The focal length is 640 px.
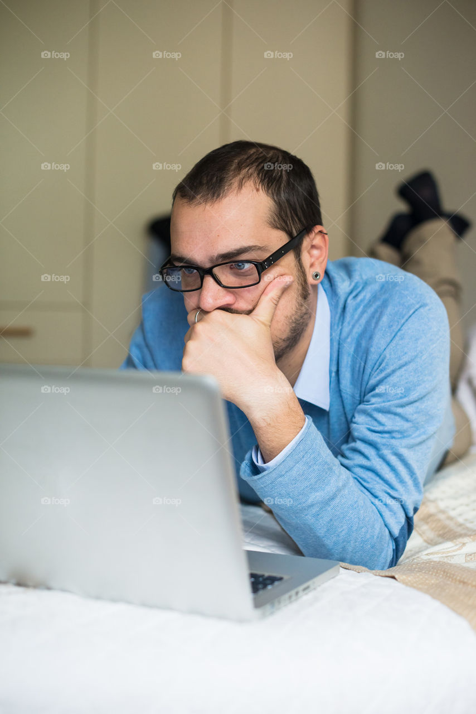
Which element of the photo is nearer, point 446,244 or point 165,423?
point 165,423

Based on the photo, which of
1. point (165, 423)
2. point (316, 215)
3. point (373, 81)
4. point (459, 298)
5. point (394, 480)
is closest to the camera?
point (165, 423)

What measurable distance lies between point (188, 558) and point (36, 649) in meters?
0.15

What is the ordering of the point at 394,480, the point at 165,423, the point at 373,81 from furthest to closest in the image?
the point at 373,81 > the point at 394,480 > the point at 165,423

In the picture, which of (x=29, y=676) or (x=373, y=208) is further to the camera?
(x=373, y=208)

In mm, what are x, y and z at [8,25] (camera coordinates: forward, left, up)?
(2453, 873, 1260)

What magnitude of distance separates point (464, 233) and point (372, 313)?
1135 mm

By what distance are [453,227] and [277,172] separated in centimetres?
112

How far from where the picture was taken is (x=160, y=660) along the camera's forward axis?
20.0 inches

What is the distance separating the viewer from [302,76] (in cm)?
246

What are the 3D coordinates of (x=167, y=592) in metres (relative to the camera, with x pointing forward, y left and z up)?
(0.56, 0.06, -0.21)

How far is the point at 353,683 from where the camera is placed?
514 mm

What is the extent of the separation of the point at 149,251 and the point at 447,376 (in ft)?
5.59

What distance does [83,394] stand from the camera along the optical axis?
20.0 inches

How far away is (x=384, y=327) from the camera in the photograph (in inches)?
40.8

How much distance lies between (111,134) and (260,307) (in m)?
1.82

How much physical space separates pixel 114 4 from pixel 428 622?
8.28 ft

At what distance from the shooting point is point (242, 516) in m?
1.16

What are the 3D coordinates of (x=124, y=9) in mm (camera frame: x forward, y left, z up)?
(2451, 434, 1320)

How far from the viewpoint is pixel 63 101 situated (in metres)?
2.49

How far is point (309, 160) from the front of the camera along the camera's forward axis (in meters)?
2.47

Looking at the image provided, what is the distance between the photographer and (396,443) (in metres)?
0.92

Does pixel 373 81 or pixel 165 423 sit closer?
pixel 165 423
